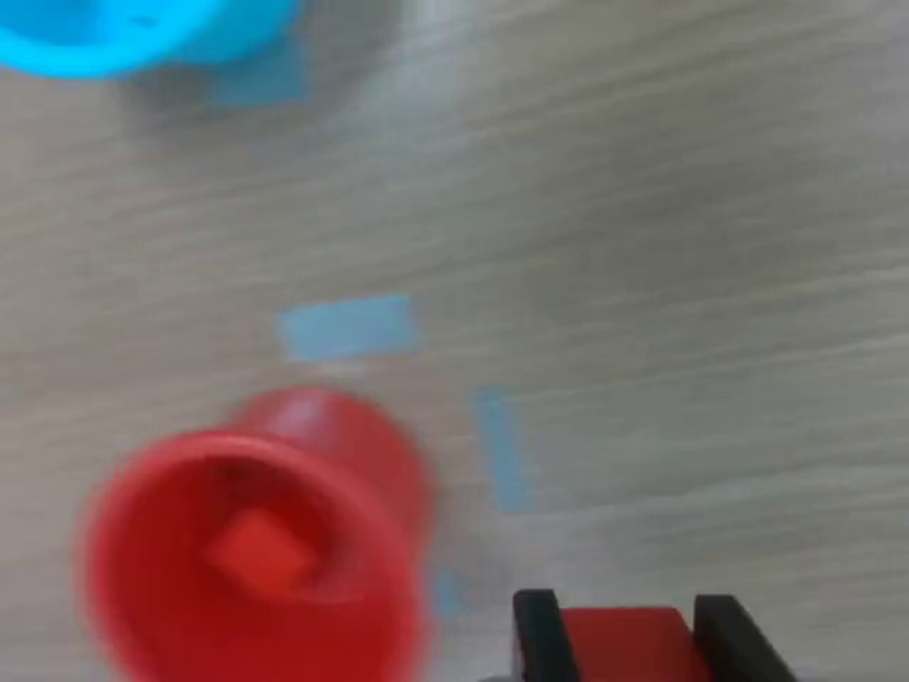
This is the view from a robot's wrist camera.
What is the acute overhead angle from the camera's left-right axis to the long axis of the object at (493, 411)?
78 deg.
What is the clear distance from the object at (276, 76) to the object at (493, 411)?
10.7 centimeters.
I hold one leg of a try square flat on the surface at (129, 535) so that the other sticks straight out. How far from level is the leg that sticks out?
6 deg.
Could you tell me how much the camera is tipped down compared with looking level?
74 deg.
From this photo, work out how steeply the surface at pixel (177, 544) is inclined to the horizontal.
86 deg.
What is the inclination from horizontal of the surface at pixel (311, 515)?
87 deg.
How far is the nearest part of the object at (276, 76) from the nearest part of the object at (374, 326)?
6.4 centimeters.
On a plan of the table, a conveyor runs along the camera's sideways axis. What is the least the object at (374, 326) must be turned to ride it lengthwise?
8 deg.
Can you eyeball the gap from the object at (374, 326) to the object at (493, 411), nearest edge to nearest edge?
2.4 centimeters.
